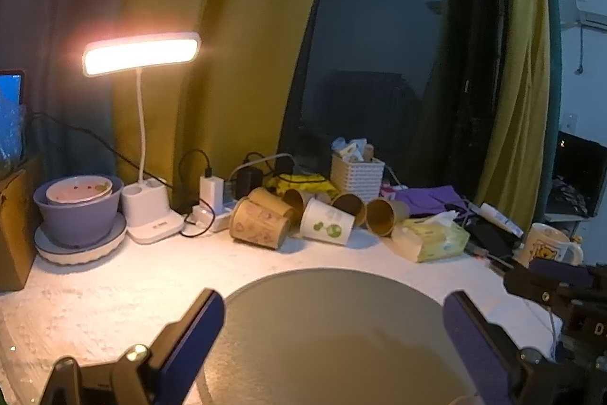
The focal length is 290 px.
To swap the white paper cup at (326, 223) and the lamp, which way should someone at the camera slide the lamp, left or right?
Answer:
right
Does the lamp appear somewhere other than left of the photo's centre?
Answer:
no
